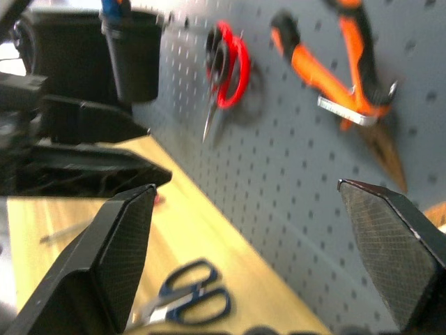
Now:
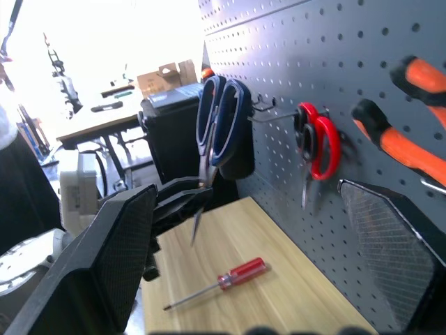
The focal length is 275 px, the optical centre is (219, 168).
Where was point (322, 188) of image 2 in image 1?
[224, 118]
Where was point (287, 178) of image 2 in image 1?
[190, 111]
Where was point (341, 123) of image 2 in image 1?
[253, 49]
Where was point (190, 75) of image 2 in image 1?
out of view
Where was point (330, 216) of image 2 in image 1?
[228, 147]
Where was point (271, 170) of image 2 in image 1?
[174, 103]
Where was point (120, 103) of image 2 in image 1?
out of view
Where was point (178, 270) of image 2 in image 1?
[60, 201]
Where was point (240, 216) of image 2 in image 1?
[136, 150]
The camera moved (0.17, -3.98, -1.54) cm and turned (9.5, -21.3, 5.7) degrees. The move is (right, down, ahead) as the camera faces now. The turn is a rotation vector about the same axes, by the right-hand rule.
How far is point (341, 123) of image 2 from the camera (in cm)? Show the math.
Same point in image 1: (253, 49)
Lens distortion: small
With the camera's turn undone = (253, 49) rotated by (-9.5, 21.3, -5.7) degrees = (350, 82)
Parallax in y = 82 - 123 = -41 px
Pixels from centre = 82 - 168 = -86 px
Depth = (focal length * move down - pixels from centre * move ahead) / parallax = (275 * (-3.98) - (-86) * (-1.54)) / (-41) = (-1094.5 - 132.44) / (-41) = -1226.94 / (-41) = 29.9 cm
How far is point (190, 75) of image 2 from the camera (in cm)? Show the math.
Same point in image 1: out of view, so can't triangulate
Depth ≈ 129.0 cm
